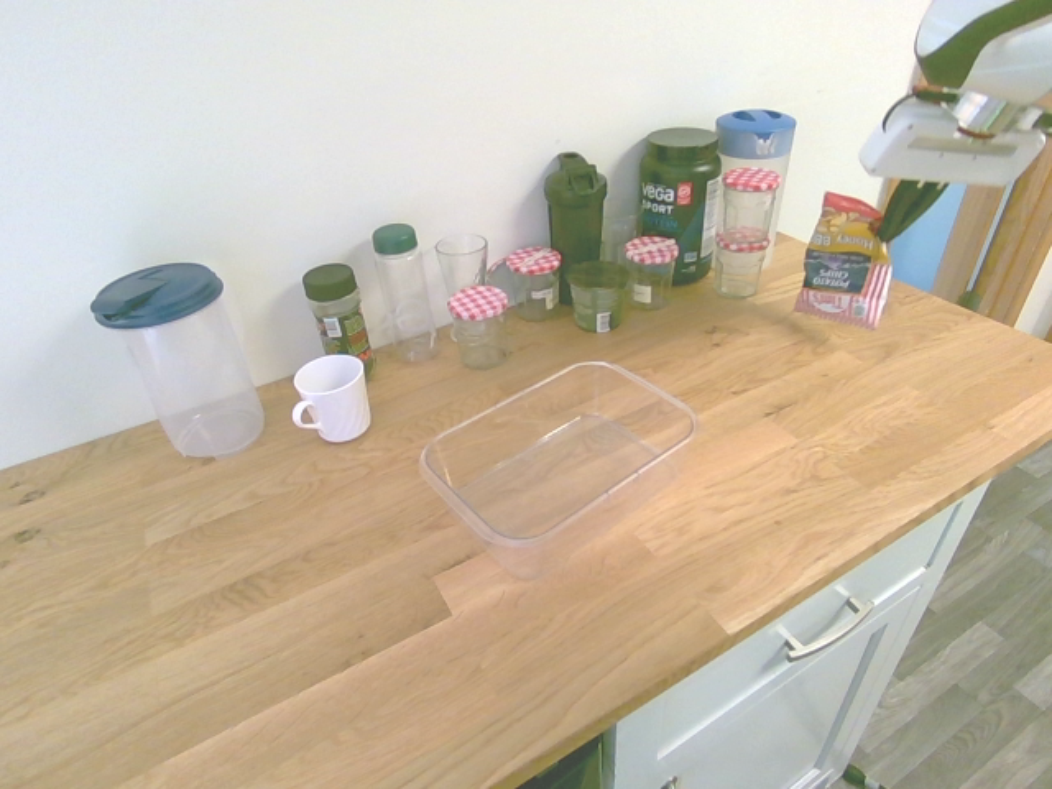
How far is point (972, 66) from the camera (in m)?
0.559
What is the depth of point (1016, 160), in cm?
74.4
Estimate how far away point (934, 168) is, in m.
0.742
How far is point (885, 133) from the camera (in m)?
0.717
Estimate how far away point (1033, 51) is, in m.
0.547
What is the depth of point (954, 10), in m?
0.559
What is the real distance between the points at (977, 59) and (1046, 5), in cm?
8.6
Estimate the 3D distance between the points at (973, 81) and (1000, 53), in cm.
3.7
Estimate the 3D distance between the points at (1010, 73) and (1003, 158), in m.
0.226
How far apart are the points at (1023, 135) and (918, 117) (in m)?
0.115
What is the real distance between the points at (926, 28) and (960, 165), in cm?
21.6
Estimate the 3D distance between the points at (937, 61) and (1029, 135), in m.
0.221
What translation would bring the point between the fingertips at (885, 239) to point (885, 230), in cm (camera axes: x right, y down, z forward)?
-0.8, -0.7, -1.4
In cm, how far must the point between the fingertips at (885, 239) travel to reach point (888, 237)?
1.8
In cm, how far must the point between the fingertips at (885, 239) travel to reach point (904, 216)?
4.7
